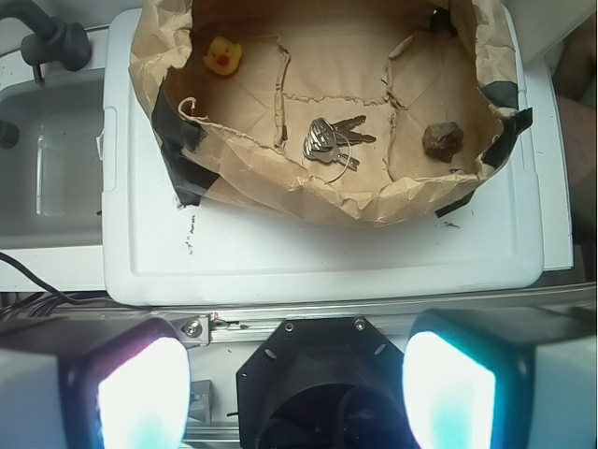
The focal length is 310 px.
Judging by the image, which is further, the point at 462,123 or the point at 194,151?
the point at 462,123

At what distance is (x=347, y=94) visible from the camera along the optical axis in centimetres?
29.4

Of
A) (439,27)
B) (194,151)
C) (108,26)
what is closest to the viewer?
(194,151)

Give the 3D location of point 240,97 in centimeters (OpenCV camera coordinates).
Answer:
(-4.2, -12.5, 29.2)

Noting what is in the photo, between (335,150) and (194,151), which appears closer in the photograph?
(194,151)

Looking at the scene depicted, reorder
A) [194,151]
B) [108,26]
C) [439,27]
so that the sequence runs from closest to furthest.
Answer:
[194,151] → [439,27] → [108,26]

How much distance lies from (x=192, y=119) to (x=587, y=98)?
15.57 inches

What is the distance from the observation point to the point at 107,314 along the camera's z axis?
295mm

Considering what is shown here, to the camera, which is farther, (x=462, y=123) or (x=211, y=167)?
(x=462, y=123)

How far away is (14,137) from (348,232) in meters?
0.31

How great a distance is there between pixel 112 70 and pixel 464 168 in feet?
1.18

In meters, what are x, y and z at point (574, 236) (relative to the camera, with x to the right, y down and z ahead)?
(0.287, 0.007, 0.279)

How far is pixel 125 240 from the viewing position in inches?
11.51

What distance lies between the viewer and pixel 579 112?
285 millimetres

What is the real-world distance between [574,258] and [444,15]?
0.872 ft

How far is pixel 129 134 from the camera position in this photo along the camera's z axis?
11.84 inches

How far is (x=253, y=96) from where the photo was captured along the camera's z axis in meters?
0.29

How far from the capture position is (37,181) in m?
0.36

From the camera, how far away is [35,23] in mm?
254

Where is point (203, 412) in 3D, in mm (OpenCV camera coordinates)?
(-75, 169, 277)

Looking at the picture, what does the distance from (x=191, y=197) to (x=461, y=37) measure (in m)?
0.28

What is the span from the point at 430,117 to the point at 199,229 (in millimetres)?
244

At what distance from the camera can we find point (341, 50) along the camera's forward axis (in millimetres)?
295
